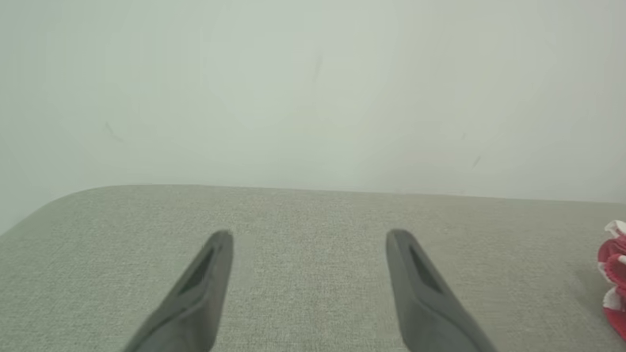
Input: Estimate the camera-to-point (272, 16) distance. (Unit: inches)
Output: 21.9 in from the camera.
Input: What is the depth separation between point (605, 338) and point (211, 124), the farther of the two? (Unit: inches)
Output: Roughly 14.1 in.
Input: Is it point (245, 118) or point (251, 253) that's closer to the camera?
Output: Point (251, 253) is closest.
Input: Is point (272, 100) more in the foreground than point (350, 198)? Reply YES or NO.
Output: NO.
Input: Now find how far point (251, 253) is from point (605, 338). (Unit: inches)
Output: I get 10.6 in.
